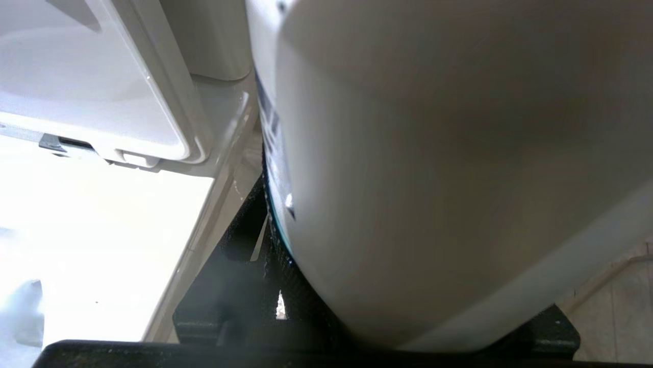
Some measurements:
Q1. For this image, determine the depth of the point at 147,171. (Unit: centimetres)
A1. 28.8 centimetres

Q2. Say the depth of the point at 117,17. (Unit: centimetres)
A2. 15.9 centimetres

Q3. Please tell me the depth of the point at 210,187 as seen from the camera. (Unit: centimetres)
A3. 29.4 centimetres

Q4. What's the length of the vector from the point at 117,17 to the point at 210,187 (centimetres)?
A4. 16.0 centimetres

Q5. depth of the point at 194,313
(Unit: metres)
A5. 0.069 metres

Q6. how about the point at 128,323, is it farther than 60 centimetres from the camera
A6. no

